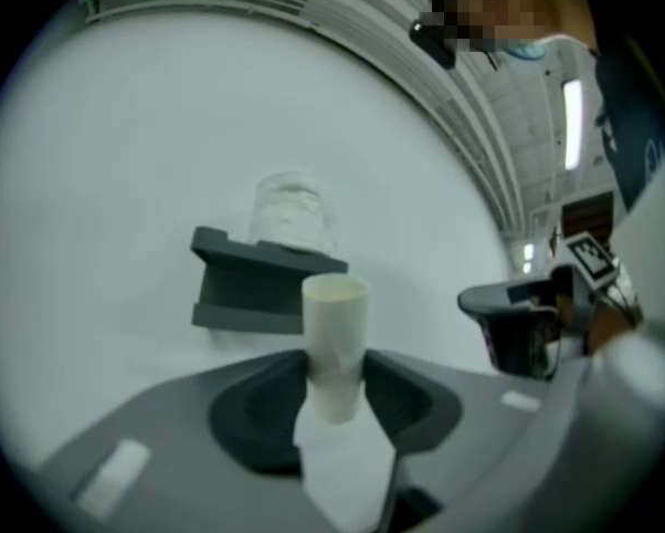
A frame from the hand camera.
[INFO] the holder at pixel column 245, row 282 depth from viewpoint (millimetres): 213
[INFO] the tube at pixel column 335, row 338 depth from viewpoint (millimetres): 80
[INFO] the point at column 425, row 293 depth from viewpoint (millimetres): 438
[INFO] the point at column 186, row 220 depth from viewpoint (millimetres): 187
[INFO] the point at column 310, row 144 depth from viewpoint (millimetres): 319
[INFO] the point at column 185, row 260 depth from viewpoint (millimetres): 181
